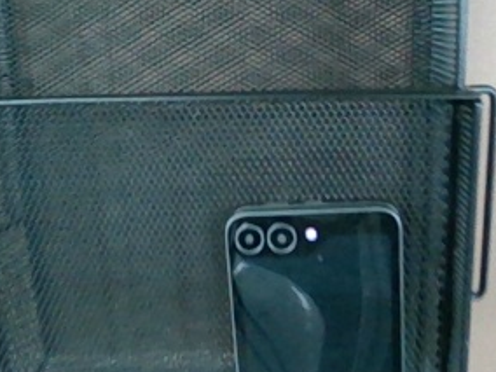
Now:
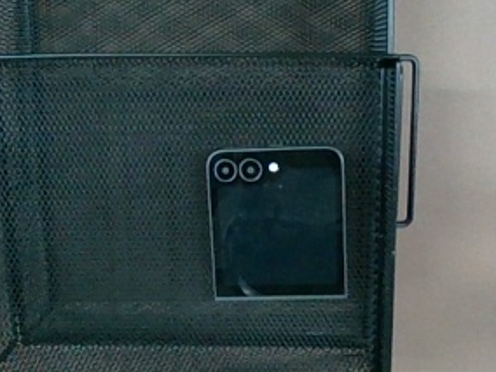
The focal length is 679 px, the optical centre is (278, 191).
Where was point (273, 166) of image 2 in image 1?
[310, 233]
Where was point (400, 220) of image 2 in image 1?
[474, 292]
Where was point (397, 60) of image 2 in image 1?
[475, 100]
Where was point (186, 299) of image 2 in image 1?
[201, 351]
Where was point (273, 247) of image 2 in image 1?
[311, 331]
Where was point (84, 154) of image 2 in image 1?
[77, 187]
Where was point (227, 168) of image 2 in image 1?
[252, 236]
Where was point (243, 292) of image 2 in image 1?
out of view
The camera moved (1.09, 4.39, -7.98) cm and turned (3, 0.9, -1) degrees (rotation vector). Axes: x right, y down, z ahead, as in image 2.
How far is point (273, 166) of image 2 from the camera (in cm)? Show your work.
Match in image 1: (310, 233)
Lens distortion: small
With the camera's turn undone = (310, 233) rotated by (-3, -0.9, 1) degrees = (298, 269)
Disparity in y = 269 − 166 = 103 px
Pixels from centre = 269 − 191 = 78 px
Depth = (focal length × move down − pixels from centre × move ahead) / disparity = (679 × 4.39 − 78 × (-7.98)) / 103 = (2980.81 − (-622.44)) / 103 = 3603.25 / 103 = 35.0 cm
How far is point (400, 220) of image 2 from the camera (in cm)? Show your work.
Match in image 1: (474, 292)
Lens distortion: small
With the camera's turn undone = (474, 292) rotated by (-3, -0.9, 1) degrees = (462, 331)
Disparity in y = 331 − 220 = 111 px
Pixels from centre = 331 − 191 = 140 px
Depth = (focal length × move down − pixels from centre × move ahead) / disparity = (679 × 4.39 − 140 × (-7.98)) / 111 = (2980.81 − (-1117.2)) / 111 = 4098.01 / 111 = 36.9 cm
